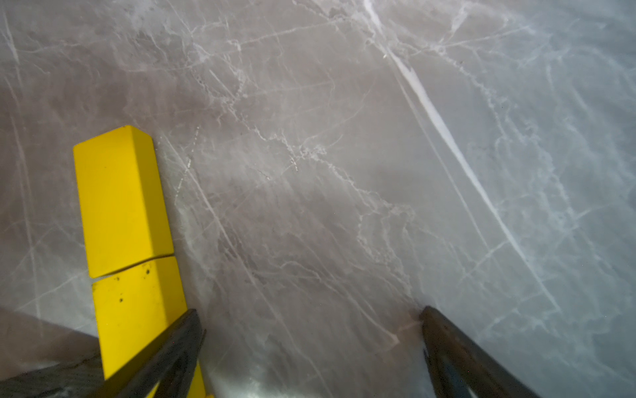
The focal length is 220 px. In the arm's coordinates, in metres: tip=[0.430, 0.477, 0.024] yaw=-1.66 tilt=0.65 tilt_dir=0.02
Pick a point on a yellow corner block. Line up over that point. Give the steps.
Yellow corner block: at (124, 217)
Where the gripper would land: (314, 315)
Error right in the picture: about -0.086 m
Error up in the picture: about 0.041 m
Picture right, in the arm's axes = (cos(yaw), sin(yaw)) = (cos(-1.66), sin(-1.66)) = (-0.089, -0.996)
Picture up, in the arm's axes = (-sin(yaw), cos(yaw)) = (0.996, -0.089)
Move = error right * picture right + error up * picture up = -0.086 * (-0.089, -0.996) + 0.041 * (0.996, -0.089) = (0.048, 0.082) m
Target = tip + move = (0.430, 0.477) + (0.048, 0.082) = (0.478, 0.559) m
Length of the move = sqrt(0.048^2 + 0.082^2) = 0.095 m
Lined up already (within 0.02 m)? 0.095 >= 0.02, so no
